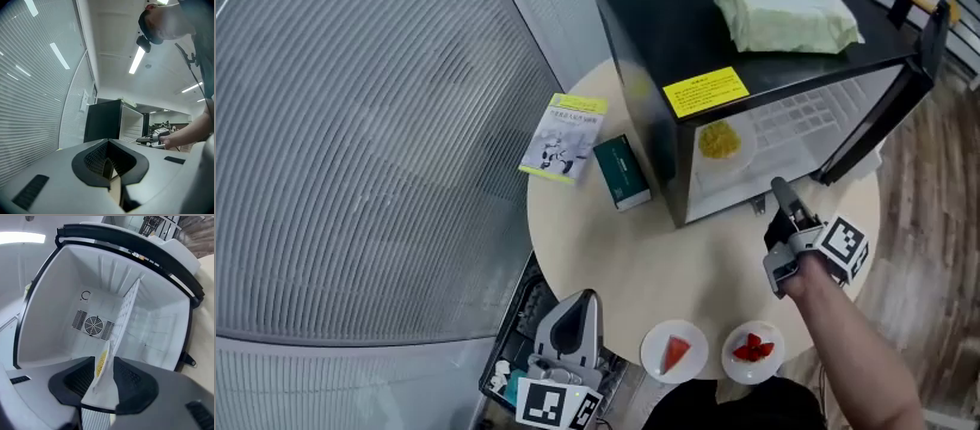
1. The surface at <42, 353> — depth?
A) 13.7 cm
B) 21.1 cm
B
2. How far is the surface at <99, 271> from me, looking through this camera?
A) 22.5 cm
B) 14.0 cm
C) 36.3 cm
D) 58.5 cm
A
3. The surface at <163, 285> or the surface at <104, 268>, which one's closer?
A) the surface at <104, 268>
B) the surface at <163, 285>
B
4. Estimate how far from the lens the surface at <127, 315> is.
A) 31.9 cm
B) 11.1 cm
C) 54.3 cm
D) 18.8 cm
D
